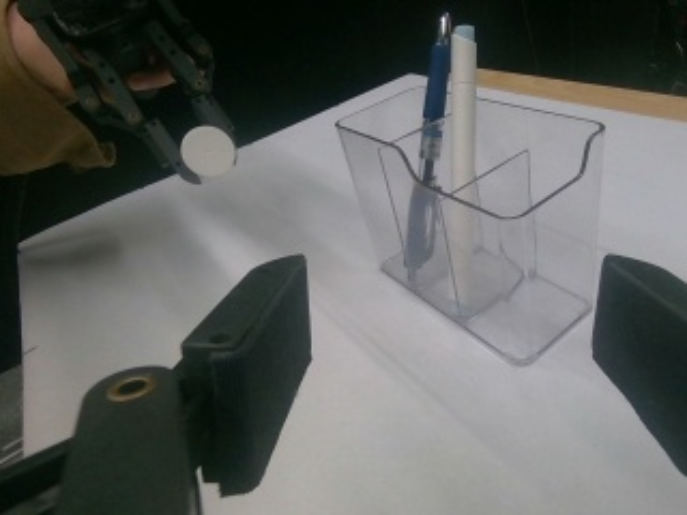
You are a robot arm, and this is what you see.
the small white cap at column 209, row 149 est. width (millimetres): 29
the small white cap at column 209, row 149–the blue pen at column 421, row 219 distance (millimetres): 138
the blue pen at column 421, row 219 vs the small white cap at column 209, row 149 nearer: blue pen
